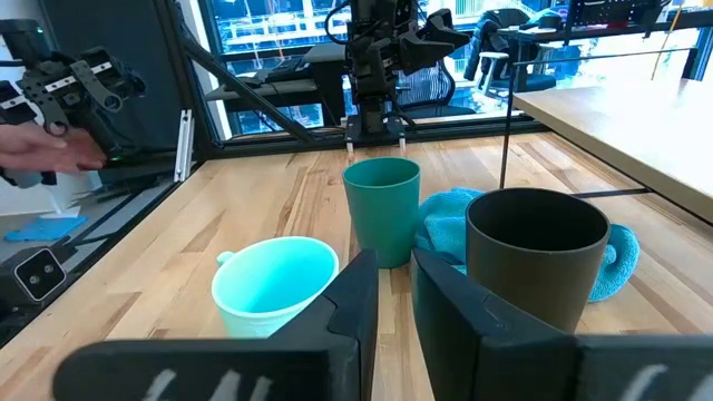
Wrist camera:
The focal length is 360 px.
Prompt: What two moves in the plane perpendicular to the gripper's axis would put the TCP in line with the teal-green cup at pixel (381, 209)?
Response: right 0.007 metres, then down 0.072 metres

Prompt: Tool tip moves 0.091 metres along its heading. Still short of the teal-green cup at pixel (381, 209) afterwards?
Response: yes

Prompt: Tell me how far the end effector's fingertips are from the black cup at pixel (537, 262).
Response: 0.104 metres

